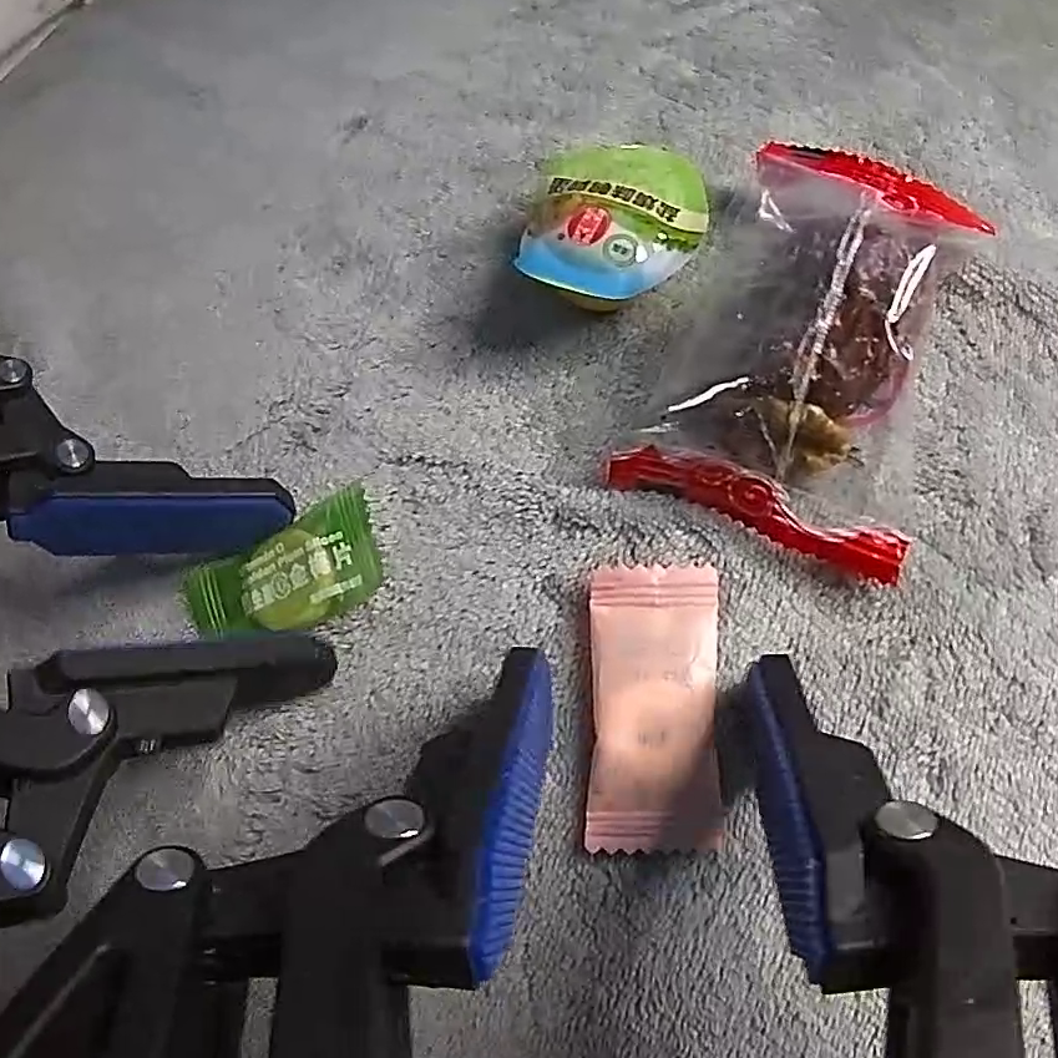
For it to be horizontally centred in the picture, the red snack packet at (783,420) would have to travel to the left.
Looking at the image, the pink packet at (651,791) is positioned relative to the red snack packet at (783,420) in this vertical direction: down.
